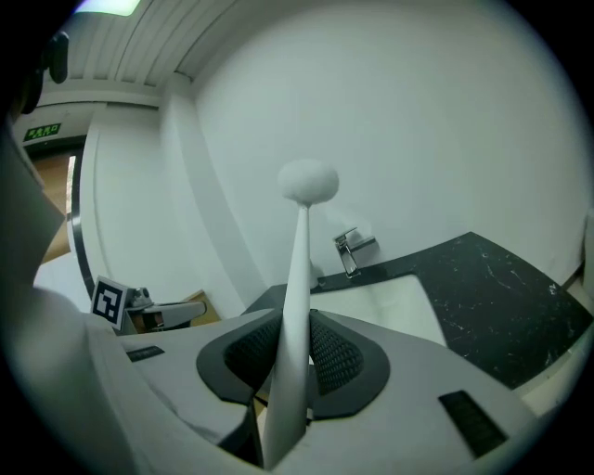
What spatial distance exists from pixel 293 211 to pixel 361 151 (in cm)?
37.2

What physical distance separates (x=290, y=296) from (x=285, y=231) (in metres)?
0.573

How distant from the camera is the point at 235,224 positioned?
78.4 centimetres

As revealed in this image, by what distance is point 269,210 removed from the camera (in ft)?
2.221

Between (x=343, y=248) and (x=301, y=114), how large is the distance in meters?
0.588

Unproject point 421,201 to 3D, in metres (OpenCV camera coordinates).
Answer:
(0.446, -0.123, 0.400)

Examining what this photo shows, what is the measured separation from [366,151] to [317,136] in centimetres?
19.9

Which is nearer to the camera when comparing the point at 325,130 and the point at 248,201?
the point at 325,130

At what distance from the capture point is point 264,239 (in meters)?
0.738

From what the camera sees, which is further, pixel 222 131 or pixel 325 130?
pixel 222 131

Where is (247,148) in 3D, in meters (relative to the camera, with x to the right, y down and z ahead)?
(-0.260, -0.450, 0.635)

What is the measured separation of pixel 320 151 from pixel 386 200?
317 mm

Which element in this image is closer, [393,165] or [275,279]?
[393,165]

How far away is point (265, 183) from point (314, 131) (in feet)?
1.045

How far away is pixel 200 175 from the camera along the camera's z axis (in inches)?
26.58

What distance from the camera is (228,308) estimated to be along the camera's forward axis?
2.519 feet

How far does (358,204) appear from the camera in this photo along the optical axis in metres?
0.505

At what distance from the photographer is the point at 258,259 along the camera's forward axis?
31.40 inches

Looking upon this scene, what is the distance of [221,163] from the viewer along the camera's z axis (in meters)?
0.730

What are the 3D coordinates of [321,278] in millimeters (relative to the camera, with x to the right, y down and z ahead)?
(116, 208, 658)

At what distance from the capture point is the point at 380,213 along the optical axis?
18.91 inches
